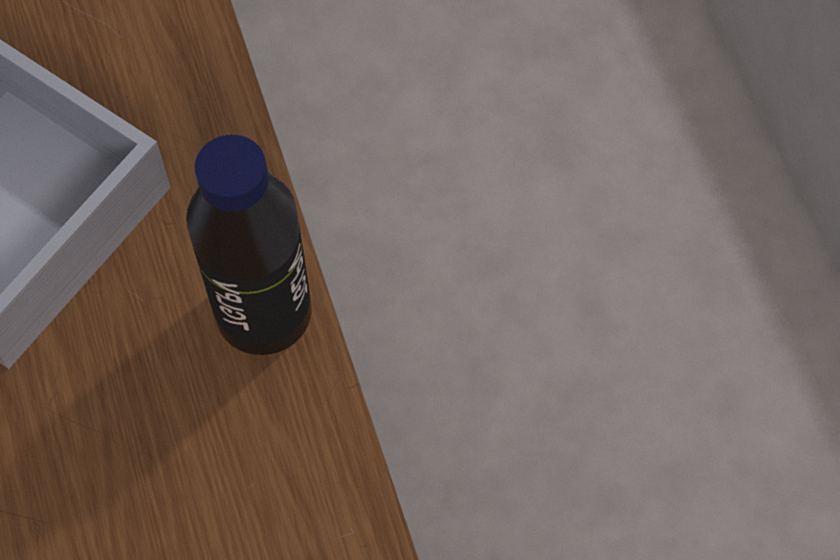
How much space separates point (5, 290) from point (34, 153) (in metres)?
0.111

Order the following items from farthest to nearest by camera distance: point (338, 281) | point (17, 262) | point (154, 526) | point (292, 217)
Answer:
point (338, 281), point (17, 262), point (154, 526), point (292, 217)

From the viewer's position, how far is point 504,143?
180.9cm

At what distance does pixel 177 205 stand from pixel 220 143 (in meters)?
0.165

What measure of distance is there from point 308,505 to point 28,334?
16.6 cm

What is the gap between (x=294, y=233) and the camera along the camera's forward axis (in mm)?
659

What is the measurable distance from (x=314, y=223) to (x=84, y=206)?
1037mm

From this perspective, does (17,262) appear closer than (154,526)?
No

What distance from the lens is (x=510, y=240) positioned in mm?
1752

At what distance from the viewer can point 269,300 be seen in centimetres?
68.8

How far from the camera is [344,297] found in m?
1.719

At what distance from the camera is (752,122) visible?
1822 millimetres

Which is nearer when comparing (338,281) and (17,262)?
(17,262)

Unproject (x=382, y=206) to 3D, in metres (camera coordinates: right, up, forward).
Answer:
(-0.045, 0.089, 1.771)

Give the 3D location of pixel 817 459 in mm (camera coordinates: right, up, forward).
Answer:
(443, -200, 1638)

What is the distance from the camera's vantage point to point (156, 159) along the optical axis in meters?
0.752

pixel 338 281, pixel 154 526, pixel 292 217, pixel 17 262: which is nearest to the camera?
pixel 292 217

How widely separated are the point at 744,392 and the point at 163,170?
3.453 ft

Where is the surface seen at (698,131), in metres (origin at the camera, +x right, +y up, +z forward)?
(0.344, 0.183, 1.817)

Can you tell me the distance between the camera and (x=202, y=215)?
0.638 m

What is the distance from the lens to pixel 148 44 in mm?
823

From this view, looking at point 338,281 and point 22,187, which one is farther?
point 338,281

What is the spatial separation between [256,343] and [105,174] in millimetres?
135
